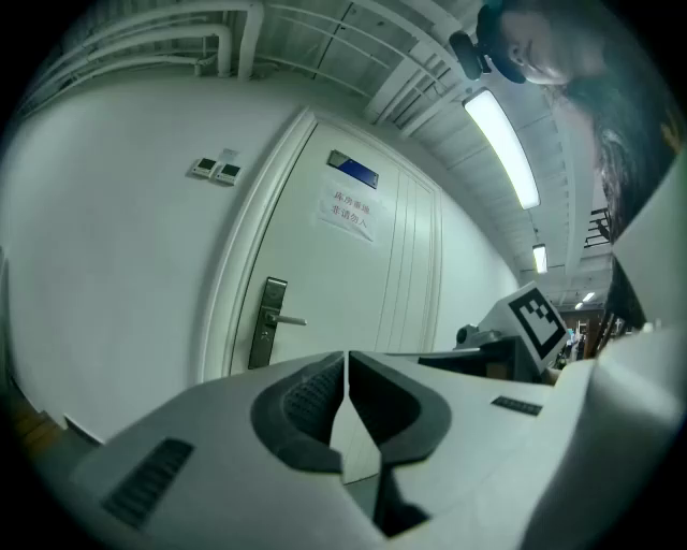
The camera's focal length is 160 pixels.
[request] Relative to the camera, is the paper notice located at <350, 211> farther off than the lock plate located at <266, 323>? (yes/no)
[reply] Yes
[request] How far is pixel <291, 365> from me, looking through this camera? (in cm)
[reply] 8.1
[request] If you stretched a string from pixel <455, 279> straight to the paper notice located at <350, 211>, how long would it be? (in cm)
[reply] 95.5
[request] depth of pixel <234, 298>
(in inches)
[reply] 18.9
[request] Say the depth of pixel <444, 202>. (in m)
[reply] 1.176
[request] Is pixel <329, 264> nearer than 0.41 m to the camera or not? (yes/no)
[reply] No
